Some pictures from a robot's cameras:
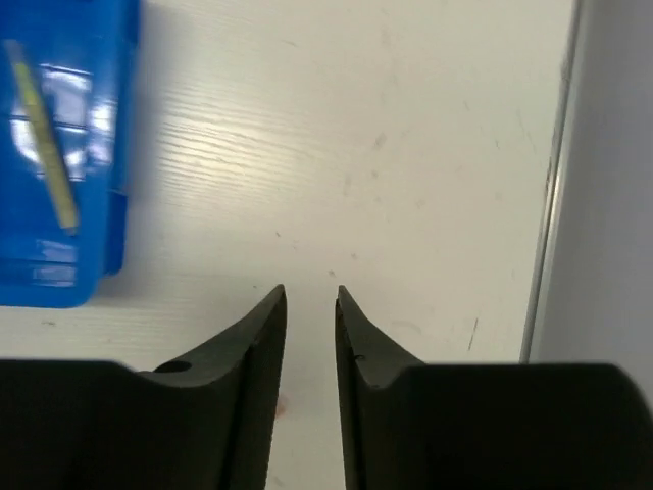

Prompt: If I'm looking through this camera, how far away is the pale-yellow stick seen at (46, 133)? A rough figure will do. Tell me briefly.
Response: Roughly 248 millimeters.

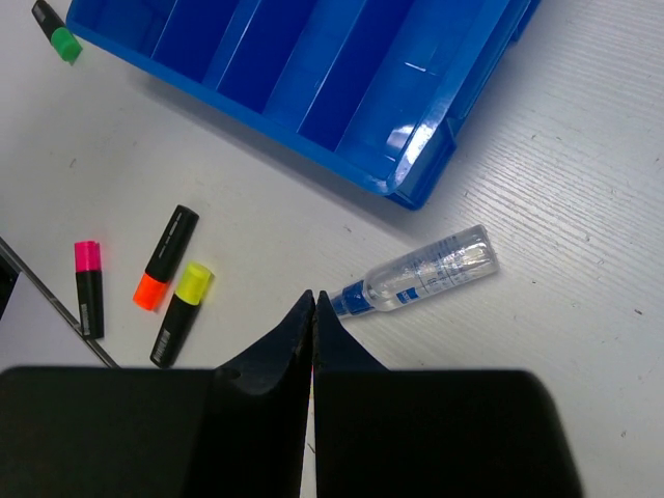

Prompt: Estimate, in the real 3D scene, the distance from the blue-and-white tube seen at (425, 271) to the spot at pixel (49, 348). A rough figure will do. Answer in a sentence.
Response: It comes to 444 millimeters.

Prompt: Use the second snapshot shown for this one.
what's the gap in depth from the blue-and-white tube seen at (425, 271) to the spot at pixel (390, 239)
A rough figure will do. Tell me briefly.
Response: Just about 42 millimeters.

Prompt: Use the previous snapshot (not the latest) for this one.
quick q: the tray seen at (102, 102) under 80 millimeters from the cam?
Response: No

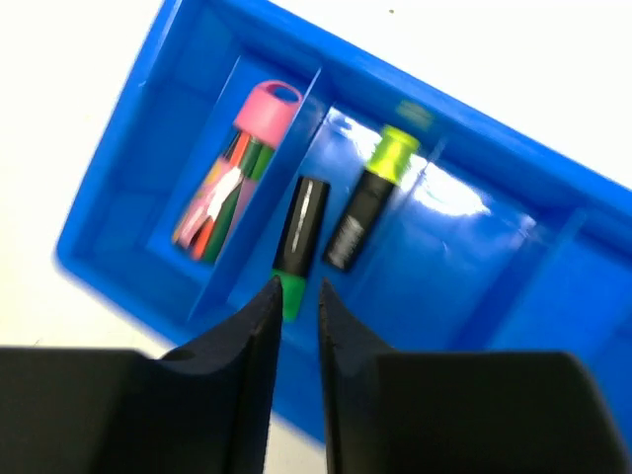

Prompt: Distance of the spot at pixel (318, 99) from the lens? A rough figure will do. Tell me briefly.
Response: 244 millimeters from the camera.

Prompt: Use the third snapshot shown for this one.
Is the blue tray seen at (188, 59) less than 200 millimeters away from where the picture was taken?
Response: No

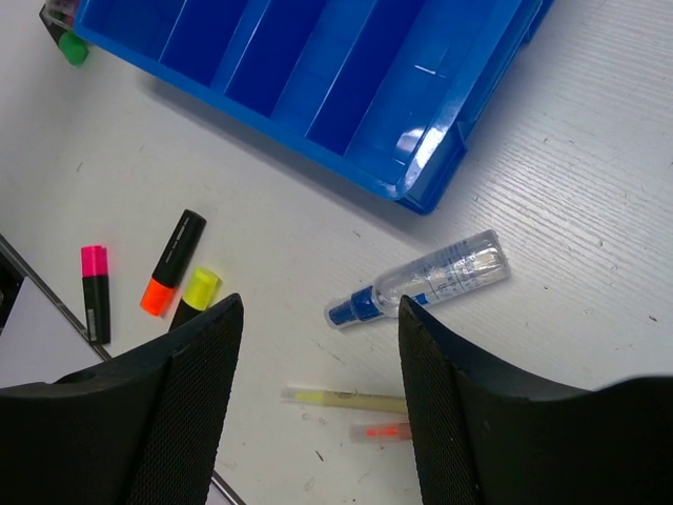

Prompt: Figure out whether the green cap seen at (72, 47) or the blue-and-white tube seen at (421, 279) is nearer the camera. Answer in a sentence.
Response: That's the blue-and-white tube.

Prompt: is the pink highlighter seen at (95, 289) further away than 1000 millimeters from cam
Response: No

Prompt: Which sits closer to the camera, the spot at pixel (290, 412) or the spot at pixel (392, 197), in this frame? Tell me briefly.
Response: Going with the spot at pixel (392, 197).

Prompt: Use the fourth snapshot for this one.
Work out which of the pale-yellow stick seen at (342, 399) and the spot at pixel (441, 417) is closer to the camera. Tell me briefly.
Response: the spot at pixel (441, 417)

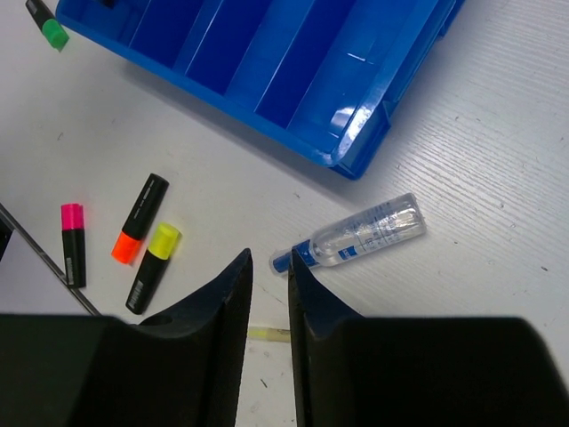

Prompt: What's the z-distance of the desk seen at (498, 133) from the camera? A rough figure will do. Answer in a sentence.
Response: It's 261 millimeters away.

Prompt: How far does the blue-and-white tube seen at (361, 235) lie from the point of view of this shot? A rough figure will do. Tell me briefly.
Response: Somewhere near 267 millimeters.

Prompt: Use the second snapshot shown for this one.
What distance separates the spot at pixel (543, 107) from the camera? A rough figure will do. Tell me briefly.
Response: 271 millimeters, roughly.

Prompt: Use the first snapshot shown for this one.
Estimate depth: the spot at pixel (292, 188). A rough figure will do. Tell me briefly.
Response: Close to 298 millimeters.

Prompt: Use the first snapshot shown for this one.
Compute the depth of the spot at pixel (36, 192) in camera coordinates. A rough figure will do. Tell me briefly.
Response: About 251 millimeters from the camera.

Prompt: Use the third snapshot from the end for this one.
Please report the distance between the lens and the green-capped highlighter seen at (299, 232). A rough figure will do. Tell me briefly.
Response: About 272 millimeters from the camera.

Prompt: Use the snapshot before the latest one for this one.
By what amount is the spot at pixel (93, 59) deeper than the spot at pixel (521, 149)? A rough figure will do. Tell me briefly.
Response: Close to 197 millimeters.

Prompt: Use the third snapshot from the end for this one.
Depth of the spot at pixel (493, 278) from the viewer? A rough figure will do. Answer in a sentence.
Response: Its depth is about 267 millimeters.

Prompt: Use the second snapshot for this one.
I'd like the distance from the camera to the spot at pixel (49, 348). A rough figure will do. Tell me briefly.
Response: 462 millimeters.

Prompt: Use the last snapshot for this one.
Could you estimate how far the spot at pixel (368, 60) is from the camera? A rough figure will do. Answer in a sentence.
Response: Its depth is about 299 millimeters.

